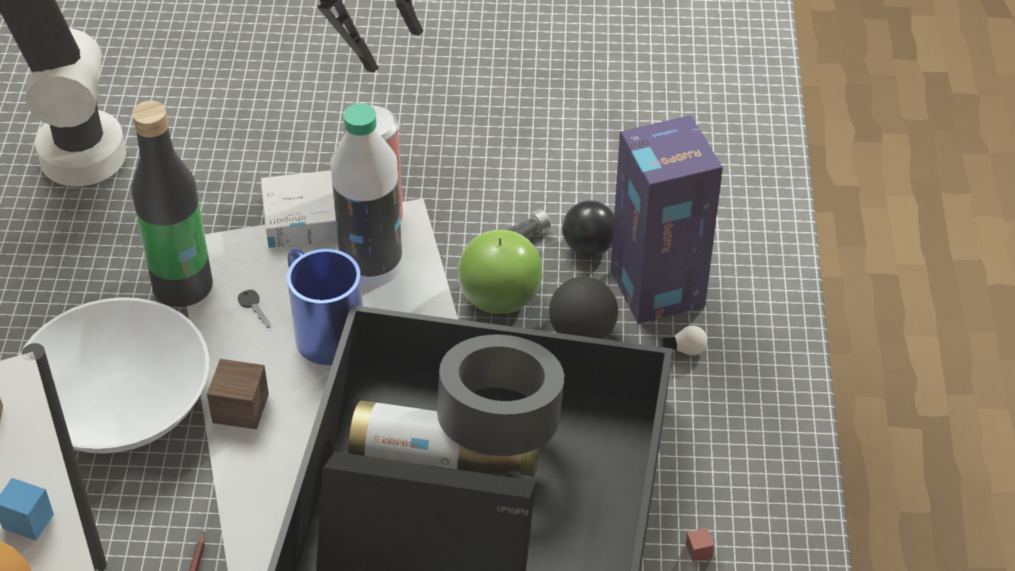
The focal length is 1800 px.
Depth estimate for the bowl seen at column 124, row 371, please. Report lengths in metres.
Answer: Approximately 1.71 m.
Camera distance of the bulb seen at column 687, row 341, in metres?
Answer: Approximately 1.71 m.
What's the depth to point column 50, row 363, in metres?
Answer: Approximately 1.69 m.
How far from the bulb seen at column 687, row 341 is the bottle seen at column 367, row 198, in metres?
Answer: Approximately 0.33 m.
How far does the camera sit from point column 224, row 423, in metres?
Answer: Approximately 1.67 m.
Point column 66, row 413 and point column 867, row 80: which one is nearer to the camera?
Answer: Point column 66, row 413.
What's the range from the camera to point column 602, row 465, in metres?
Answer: Approximately 1.64 m.
